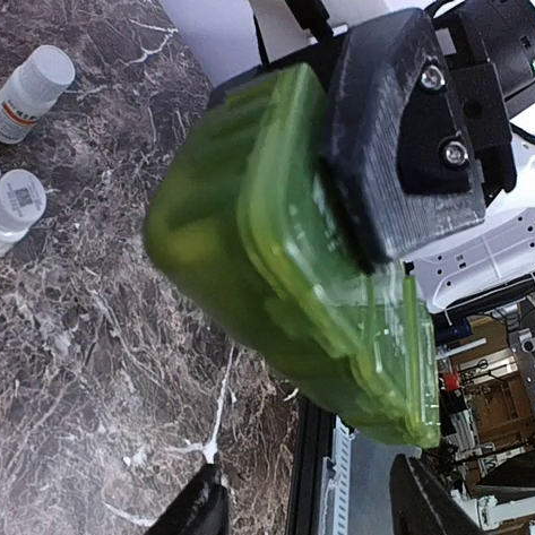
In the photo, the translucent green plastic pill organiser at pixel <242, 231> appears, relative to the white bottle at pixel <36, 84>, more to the right.
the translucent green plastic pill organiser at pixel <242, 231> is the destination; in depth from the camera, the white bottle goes closer
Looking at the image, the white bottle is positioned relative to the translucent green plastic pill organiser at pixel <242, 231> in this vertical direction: up.
